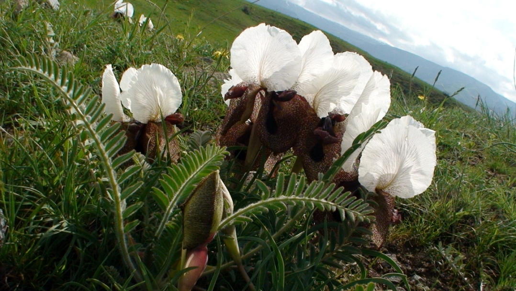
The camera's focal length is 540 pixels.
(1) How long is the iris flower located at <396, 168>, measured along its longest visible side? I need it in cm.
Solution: 9.5 cm
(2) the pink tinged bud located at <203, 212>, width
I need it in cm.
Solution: 2.4 cm
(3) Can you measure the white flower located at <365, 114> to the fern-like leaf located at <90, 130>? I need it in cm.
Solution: 19.9 cm
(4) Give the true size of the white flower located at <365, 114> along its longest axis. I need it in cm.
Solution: 8.0 cm
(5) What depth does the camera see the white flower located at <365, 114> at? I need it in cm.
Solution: 40.8 cm
